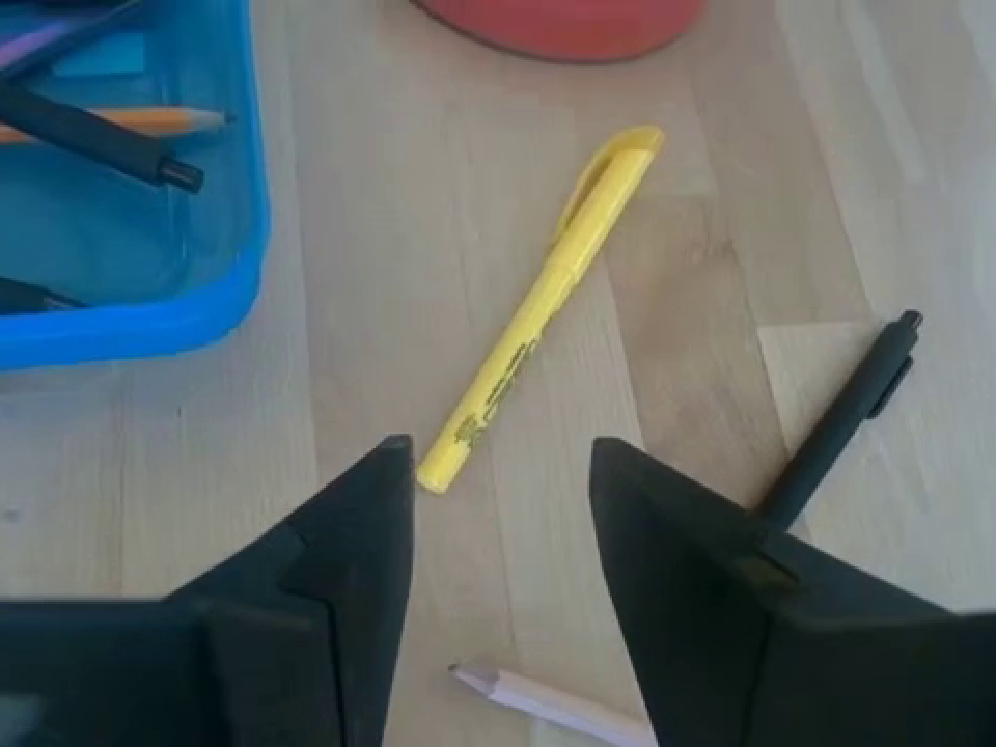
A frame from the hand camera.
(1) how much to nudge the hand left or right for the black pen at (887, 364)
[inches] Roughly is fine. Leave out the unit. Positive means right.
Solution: +5
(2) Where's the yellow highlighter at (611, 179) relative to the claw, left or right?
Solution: right
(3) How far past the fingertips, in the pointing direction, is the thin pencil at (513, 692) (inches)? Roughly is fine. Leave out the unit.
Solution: 1
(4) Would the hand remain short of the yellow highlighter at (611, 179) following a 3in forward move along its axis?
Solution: yep
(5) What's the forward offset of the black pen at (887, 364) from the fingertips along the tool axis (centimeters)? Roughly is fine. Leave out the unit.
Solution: 10
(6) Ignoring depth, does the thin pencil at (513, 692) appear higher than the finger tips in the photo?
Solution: nope
